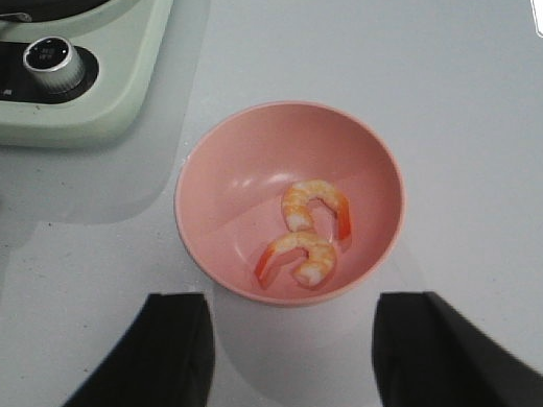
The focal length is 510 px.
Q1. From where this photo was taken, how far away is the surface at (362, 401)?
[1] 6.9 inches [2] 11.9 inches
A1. 2

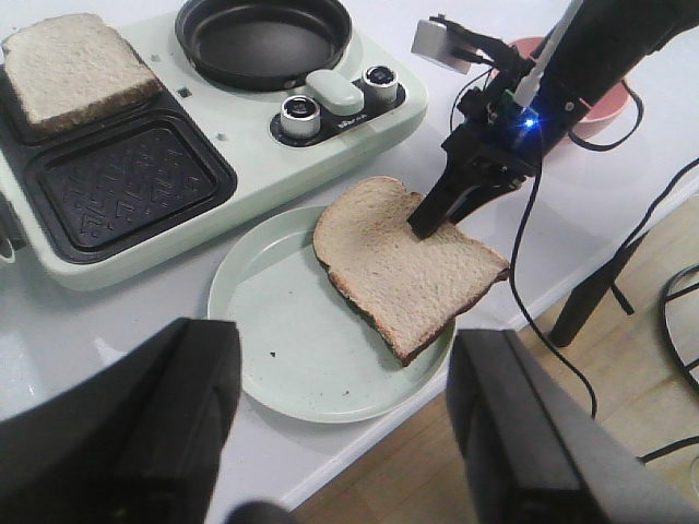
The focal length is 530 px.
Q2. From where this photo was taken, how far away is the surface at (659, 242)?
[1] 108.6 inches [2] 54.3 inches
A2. 2

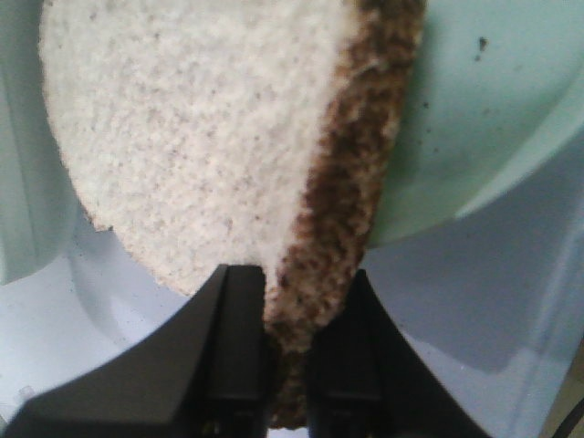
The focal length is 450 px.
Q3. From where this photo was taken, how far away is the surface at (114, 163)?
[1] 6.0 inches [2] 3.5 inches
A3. 1

